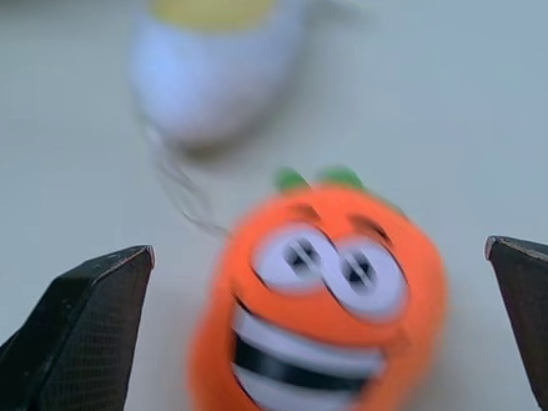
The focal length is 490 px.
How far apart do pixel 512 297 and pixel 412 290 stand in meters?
0.039

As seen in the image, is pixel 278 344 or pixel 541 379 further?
pixel 278 344

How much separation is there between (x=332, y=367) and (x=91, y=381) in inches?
2.61

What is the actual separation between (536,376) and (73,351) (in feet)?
0.256

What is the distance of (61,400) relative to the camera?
63 mm

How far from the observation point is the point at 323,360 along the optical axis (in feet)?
0.398

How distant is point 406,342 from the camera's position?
130 mm

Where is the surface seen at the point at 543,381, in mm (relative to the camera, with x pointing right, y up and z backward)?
(47, -31, -84)

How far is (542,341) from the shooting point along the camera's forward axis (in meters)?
0.085

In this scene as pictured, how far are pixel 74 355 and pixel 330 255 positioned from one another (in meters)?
0.079

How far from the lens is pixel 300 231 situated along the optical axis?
139 millimetres

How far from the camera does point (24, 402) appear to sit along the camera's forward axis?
0.190ft

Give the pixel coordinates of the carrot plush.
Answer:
(312, 325)

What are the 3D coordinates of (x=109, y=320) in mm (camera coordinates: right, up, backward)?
(-27, -19, -80)

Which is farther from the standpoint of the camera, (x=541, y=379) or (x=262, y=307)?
(x=262, y=307)

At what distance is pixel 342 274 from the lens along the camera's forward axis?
130 millimetres

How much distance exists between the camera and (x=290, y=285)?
0.420ft

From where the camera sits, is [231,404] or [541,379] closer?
[541,379]
